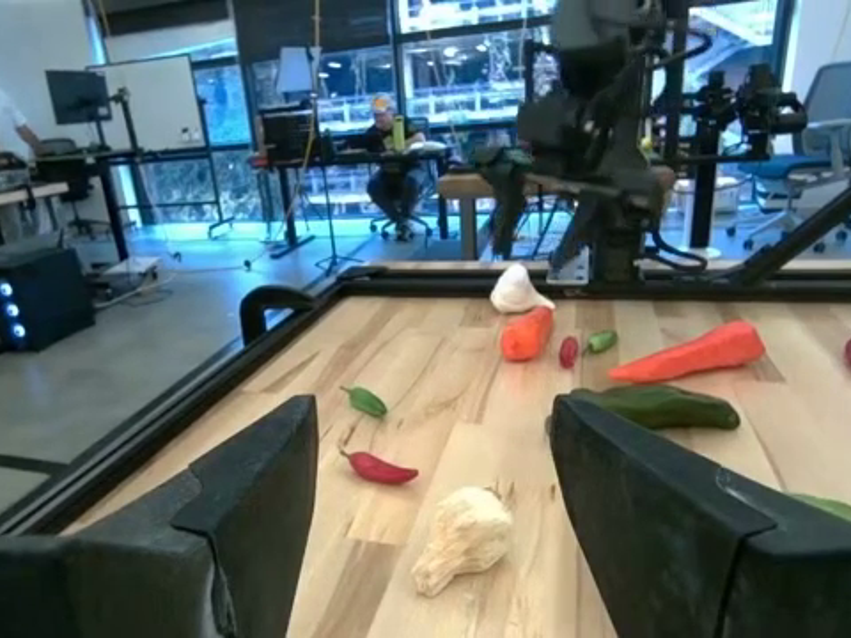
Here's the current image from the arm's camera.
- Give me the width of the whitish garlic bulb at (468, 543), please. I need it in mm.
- About 54 millimeters
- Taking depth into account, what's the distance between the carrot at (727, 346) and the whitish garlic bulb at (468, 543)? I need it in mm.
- About 335 millimeters
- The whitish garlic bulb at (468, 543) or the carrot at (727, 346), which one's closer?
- The whitish garlic bulb
